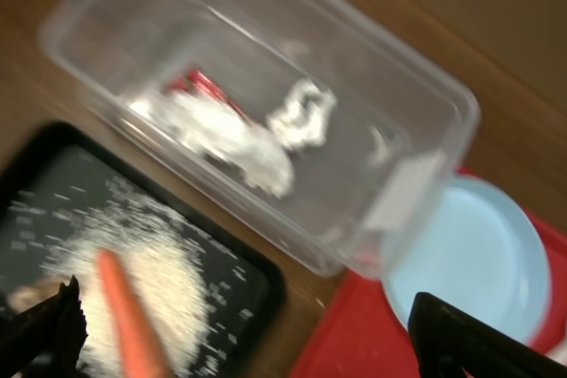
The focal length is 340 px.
Q: How much further along its pointing direction must the tool tip go to reach the level of the carrot in centimeters? Answer in JSON.
A: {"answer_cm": 12.4}
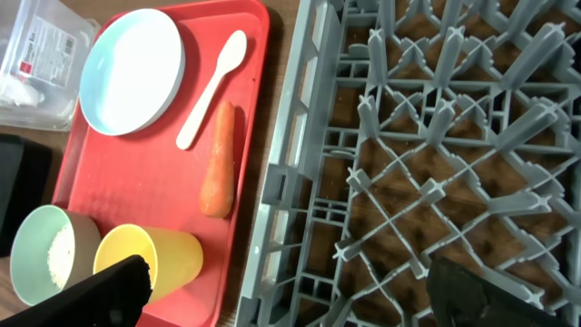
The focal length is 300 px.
Q: How much further along its pointing direction must the tool tip go to reach the level of the carrot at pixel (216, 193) in centimeters? Answer in JSON.
A: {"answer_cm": 18.8}
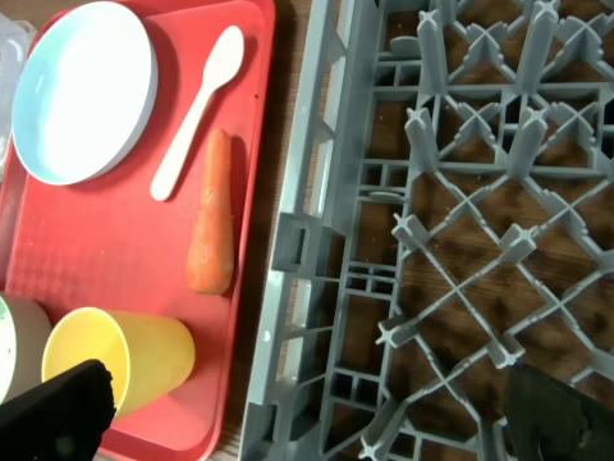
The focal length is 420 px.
Q: How much further along its pointing direction must the tool tip go to reach the level of the carrot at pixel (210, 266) in centimeters? Answer in JSON.
A: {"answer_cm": 18.7}
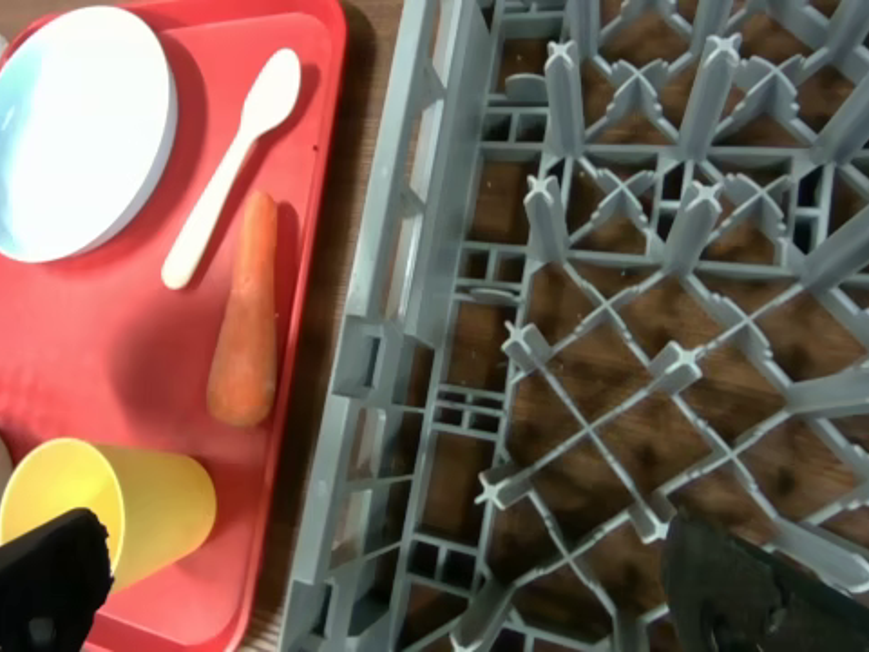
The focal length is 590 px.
Q: How much further along its pointing direction must the tool tip go to reach the level of the carrot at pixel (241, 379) in centimeters? Answer in JSON.
A: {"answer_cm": 18.8}
